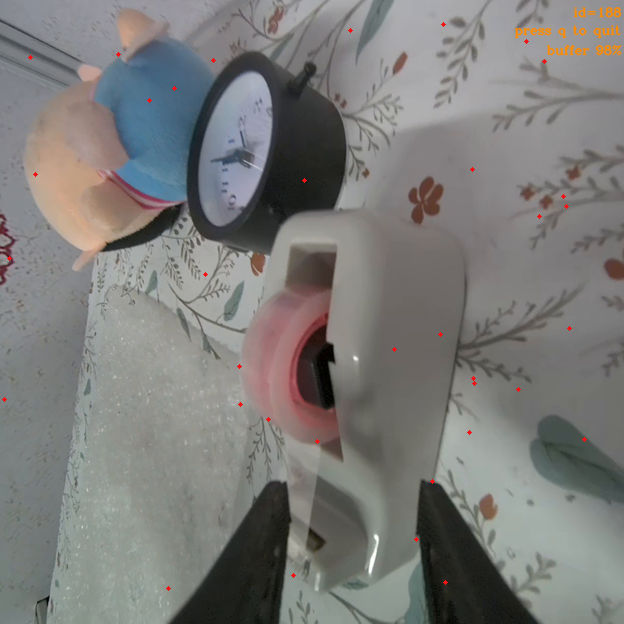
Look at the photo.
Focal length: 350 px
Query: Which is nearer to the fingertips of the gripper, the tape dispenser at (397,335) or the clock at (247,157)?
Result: tape dispenser
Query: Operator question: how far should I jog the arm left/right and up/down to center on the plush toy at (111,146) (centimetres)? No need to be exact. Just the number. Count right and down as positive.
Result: (-13, -8)
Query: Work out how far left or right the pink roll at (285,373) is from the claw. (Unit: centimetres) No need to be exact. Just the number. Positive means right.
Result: -2
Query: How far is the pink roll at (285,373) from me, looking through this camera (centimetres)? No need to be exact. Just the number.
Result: 10
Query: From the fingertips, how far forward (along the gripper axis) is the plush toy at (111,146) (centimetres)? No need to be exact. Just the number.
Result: 13
